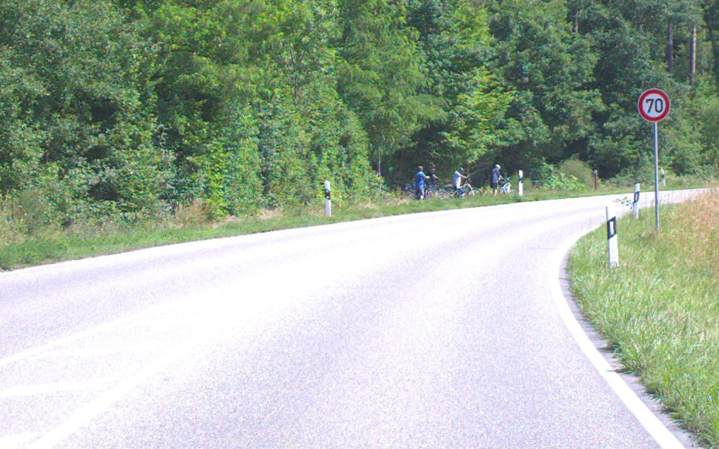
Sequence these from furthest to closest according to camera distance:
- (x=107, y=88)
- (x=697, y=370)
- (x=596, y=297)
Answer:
1. (x=107, y=88)
2. (x=596, y=297)
3. (x=697, y=370)

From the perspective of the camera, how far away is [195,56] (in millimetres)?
54594

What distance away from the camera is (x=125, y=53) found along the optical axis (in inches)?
1982

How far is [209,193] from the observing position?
2183 inches

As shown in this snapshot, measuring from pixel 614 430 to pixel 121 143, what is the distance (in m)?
38.5

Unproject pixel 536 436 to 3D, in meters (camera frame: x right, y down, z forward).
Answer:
(1.01, 1.20, 12.12)

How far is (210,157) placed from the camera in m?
54.9

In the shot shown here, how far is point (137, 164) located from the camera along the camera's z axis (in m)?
50.5

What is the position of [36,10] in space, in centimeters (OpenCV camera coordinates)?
(-693, -456, 4586)

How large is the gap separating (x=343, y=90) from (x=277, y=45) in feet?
43.2

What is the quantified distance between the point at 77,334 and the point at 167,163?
1337 inches

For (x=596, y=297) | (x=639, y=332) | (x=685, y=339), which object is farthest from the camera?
(x=596, y=297)

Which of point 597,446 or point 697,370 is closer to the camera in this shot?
point 597,446

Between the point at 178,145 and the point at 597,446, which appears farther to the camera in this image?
the point at 178,145

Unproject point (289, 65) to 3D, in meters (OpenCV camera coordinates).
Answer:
(-1.88, -4.23, 57.07)

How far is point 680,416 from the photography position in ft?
42.9

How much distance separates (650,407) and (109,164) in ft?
122

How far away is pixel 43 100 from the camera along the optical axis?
1917 inches

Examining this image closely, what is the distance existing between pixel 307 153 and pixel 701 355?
50.0 metres

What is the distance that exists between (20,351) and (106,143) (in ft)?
106

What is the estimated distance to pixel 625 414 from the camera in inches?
521

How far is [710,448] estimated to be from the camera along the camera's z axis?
11.7 m

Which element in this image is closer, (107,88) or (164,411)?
(164,411)
